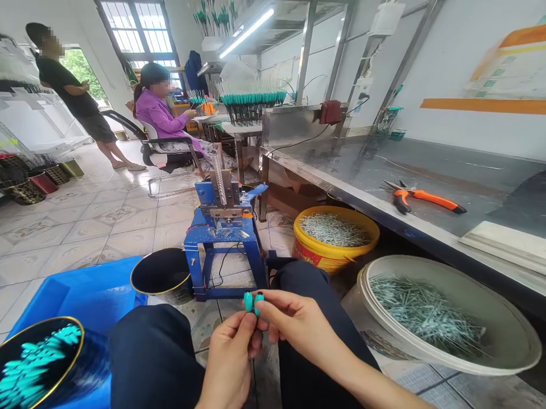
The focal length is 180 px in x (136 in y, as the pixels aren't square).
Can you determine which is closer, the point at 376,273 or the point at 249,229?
the point at 249,229

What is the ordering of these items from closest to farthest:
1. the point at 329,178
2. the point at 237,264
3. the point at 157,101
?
the point at 329,178
the point at 237,264
the point at 157,101

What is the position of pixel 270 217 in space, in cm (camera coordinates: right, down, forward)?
(-2.7, 12.7, 134.3)

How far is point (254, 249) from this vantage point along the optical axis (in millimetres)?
548

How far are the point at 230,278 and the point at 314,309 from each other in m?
0.77

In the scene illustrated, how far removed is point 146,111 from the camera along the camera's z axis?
3.690 feet

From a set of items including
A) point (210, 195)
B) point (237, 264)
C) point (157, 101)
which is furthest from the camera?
point (157, 101)

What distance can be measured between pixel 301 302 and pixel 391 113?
3.726 feet

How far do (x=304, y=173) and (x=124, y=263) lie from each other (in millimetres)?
1044

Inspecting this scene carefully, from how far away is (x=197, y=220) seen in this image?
1.885ft

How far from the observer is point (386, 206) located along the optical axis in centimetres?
43.9

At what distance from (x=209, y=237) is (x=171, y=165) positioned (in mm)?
1362

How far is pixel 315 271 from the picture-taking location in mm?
450

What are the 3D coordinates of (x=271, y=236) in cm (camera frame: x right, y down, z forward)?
(-2.0, 27.3, 117.7)

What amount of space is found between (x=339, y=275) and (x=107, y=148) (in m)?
3.03

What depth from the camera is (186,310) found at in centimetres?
74.6

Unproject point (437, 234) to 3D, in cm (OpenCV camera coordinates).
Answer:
(27.4, 6.9, 36.8)

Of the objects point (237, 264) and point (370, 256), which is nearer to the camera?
point (370, 256)

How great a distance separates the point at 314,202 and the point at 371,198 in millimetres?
900

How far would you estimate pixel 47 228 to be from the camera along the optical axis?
1192mm

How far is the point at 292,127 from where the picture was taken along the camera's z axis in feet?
2.97

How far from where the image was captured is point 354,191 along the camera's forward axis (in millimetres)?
491

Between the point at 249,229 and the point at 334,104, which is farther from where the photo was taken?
the point at 334,104
